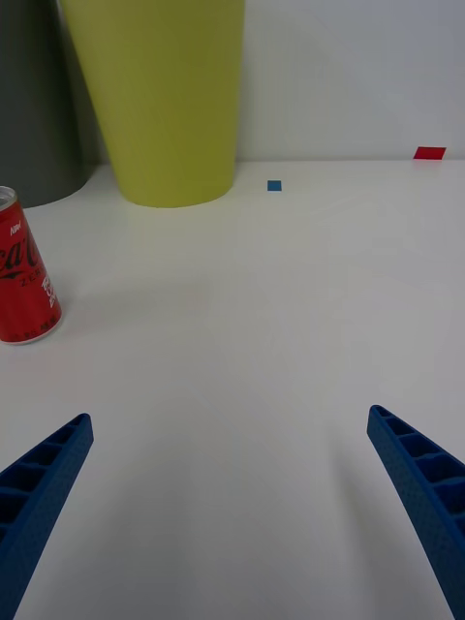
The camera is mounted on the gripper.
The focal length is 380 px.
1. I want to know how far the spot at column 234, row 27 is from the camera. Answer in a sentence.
I'd estimate 37.9 centimetres.
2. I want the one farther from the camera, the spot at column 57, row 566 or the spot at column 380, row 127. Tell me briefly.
The spot at column 380, row 127, by depth.
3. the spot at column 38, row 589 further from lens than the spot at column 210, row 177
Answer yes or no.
No
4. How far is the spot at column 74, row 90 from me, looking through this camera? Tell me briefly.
Depth: 52.3 centimetres.
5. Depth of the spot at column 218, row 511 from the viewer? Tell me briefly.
Depth: 18.7 centimetres.
